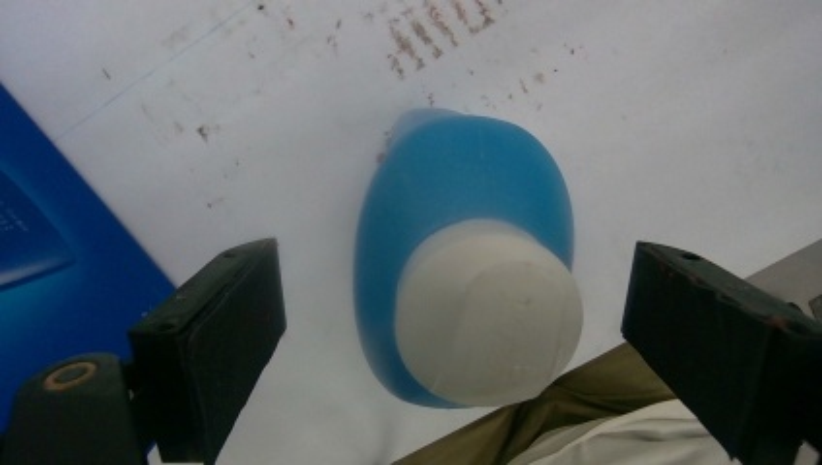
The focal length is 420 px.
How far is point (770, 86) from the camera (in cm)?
25.2
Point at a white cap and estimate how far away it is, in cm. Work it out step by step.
Location: (489, 305)
Endpoints: (396, 313), (580, 313)
Size in the image = 580 - 396 = 184 px
Actual size ~ 3.0 cm
Distance from the camera = focal length * actual size / size in the image = 420 * 3.0 / 184 = 6.8 cm
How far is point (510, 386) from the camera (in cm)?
6.8
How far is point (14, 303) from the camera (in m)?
0.18
